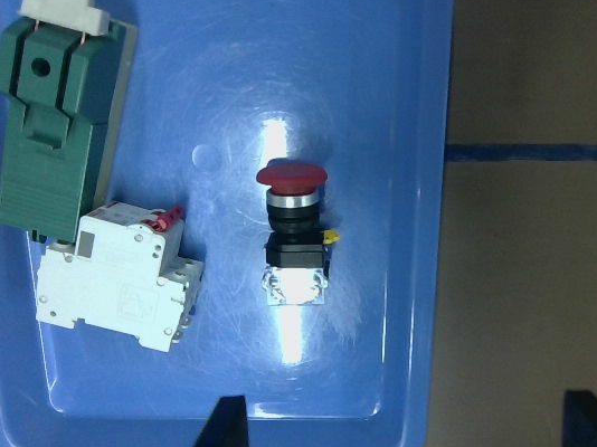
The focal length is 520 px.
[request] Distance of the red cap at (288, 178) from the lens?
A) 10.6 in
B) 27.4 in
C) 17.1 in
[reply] A
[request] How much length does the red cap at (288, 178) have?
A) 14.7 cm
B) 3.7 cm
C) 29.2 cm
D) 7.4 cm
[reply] B
